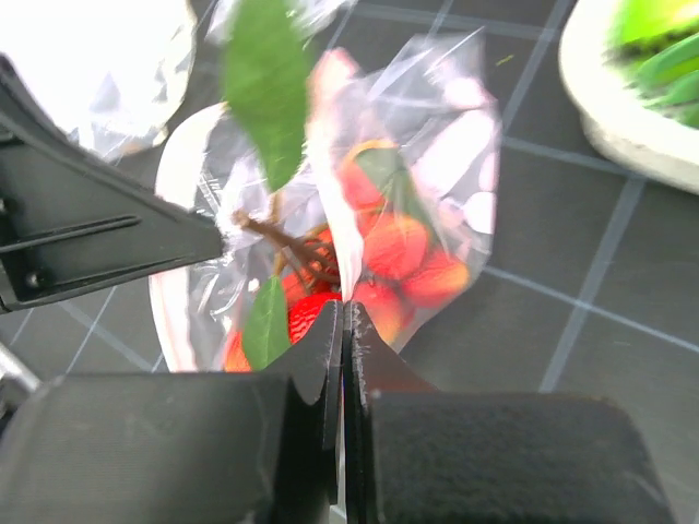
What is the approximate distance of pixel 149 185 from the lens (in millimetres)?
489

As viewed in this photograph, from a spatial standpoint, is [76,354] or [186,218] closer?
[186,218]

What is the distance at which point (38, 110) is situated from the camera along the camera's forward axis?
17.8cm

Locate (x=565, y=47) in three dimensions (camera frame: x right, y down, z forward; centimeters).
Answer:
(13.7, -13.8, 27.2)

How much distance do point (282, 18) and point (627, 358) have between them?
295mm

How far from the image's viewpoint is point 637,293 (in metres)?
0.295

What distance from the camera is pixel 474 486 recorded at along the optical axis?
29 millimetres

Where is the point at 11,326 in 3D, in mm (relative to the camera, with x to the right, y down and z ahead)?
(-406, 78, 506)

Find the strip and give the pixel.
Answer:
(333, 191)

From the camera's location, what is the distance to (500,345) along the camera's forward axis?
12.44 inches

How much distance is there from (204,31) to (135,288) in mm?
328

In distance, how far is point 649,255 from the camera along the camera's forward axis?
0.298 meters

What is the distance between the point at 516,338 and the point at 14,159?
12.08 inches

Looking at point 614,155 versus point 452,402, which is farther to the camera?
point 614,155

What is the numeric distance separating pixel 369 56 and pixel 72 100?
38.3 centimetres

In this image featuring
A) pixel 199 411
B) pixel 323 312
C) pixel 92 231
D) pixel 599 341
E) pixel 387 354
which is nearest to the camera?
pixel 199 411

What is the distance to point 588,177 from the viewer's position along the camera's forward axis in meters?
0.327

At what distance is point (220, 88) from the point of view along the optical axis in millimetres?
494
